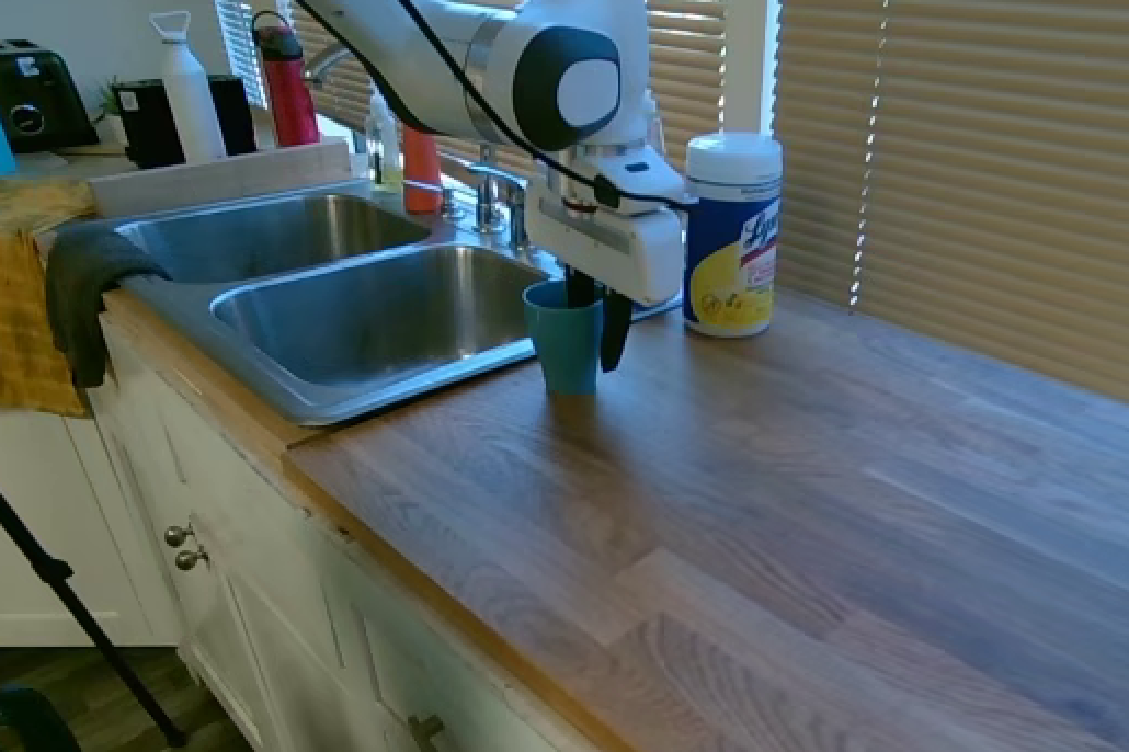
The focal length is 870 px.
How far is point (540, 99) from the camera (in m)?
0.597
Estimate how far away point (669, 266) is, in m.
0.718
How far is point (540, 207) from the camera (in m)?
0.813
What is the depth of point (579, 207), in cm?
74.1
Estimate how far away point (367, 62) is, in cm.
63.2
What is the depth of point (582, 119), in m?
0.625
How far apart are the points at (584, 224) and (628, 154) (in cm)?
8.5
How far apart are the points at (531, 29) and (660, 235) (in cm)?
18.1
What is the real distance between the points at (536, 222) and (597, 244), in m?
0.102
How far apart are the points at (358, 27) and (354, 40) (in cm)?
1.2
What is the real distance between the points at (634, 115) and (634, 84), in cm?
2.5
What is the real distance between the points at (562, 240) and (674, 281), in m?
0.138
